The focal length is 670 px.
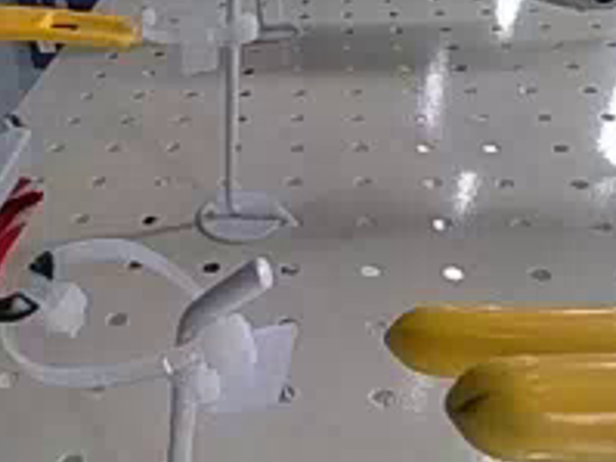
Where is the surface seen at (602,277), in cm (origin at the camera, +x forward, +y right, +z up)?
(24.6, 9.9, -1.6)

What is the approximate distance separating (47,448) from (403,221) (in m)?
0.157

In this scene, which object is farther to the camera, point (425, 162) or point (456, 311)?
point (425, 162)

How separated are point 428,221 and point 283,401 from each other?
0.344 feet

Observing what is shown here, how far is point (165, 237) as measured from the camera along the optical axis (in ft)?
0.849

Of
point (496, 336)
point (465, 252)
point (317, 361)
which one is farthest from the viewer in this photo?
point (465, 252)

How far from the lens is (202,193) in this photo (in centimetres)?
28.5

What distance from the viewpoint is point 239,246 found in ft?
0.837

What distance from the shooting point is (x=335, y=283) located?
24.0 cm

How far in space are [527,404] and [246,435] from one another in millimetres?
127

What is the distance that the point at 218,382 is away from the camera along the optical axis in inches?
3.98

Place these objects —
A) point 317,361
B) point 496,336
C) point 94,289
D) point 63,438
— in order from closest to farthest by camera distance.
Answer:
1. point 496,336
2. point 63,438
3. point 317,361
4. point 94,289

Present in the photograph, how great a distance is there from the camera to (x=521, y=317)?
0.113 meters

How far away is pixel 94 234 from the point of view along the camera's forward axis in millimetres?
260

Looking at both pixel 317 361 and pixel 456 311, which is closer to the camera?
pixel 456 311

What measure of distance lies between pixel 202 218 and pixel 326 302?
0.066 m

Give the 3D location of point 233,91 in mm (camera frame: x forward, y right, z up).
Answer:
(233, -26, 48)

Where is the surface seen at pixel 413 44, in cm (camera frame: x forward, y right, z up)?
(41.3, 6.0, 10.9)

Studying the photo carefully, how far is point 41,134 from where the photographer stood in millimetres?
327

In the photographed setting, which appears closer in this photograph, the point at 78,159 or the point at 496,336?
the point at 496,336

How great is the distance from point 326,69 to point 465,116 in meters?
0.086

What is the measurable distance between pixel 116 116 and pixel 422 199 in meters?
0.165

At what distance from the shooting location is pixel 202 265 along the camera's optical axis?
0.247 meters
